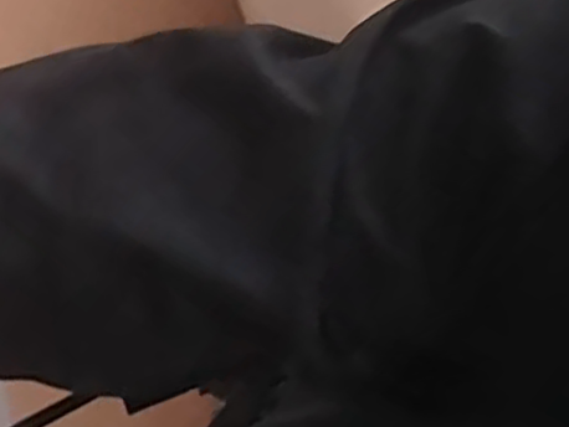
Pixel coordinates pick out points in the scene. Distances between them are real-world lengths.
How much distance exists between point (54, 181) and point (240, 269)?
0.042m

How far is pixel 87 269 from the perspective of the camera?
17.1 cm

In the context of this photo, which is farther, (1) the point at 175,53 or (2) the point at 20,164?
(1) the point at 175,53

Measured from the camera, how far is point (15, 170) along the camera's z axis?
6.89 inches

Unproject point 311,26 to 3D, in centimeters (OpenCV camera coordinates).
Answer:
(4.0, -27.8, 129.3)

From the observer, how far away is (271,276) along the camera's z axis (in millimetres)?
174

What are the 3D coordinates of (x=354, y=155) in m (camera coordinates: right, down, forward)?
(0.014, -0.012, 0.182)

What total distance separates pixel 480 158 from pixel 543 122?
1.4cm

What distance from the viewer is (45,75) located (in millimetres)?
195

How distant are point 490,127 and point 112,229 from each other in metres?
0.079

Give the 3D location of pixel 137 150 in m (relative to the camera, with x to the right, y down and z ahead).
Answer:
(-0.032, -0.013, 0.185)

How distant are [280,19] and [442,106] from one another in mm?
1152

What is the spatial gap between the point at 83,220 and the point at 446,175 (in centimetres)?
7.5

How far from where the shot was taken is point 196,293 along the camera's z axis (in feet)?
0.572

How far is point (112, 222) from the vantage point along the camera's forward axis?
0.169m

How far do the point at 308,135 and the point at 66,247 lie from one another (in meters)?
0.054

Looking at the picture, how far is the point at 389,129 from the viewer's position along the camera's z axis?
0.601 ft

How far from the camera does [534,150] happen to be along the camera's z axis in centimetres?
18.5

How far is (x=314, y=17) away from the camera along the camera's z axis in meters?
1.289
